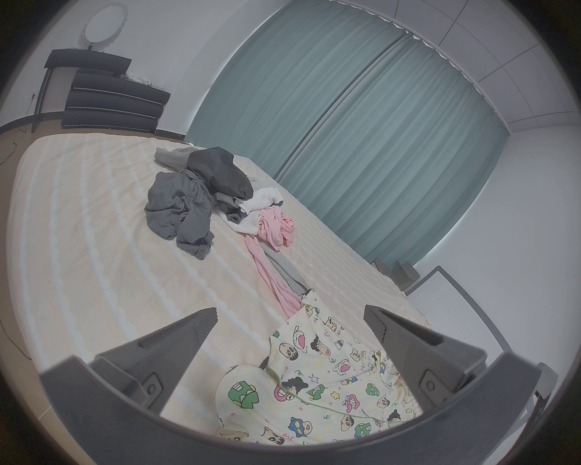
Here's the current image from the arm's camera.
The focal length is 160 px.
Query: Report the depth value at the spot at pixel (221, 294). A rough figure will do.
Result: The spot at pixel (221, 294) sits about 11 inches away.
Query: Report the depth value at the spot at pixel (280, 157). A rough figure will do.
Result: The spot at pixel (280, 157) sits about 59 inches away.
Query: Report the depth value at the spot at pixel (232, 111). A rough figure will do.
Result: The spot at pixel (232, 111) sits about 58 inches away.
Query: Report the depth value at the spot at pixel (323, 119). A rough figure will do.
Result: The spot at pixel (323, 119) sits about 50 inches away.
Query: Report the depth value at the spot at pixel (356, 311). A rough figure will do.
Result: The spot at pixel (356, 311) sits about 22 inches away.
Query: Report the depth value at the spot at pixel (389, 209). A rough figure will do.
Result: The spot at pixel (389, 209) sits about 53 inches away.
